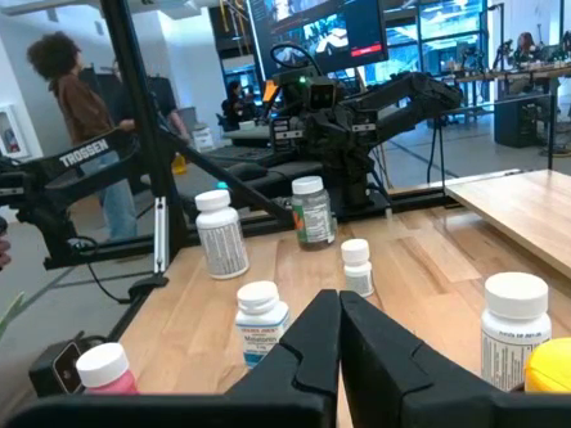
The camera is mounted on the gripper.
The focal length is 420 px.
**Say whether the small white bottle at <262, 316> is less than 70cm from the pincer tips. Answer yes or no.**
yes

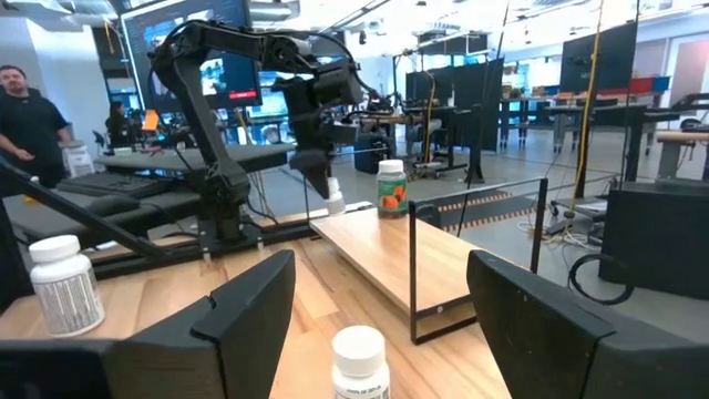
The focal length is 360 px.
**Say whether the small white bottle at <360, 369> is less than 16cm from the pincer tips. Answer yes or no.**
no

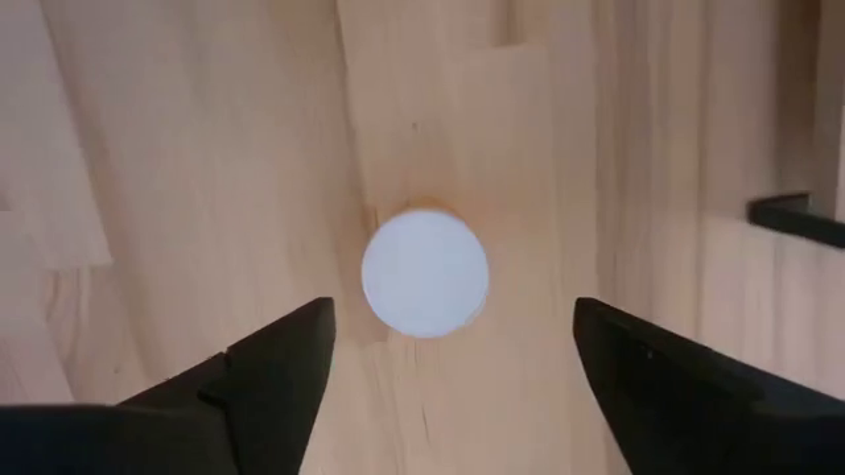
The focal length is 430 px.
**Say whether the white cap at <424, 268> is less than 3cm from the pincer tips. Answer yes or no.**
no

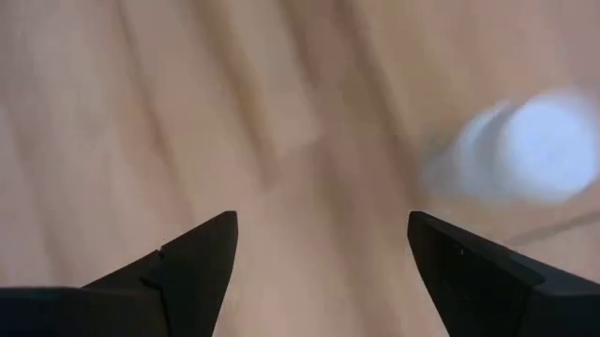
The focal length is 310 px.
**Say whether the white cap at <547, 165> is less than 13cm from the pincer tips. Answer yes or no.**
yes

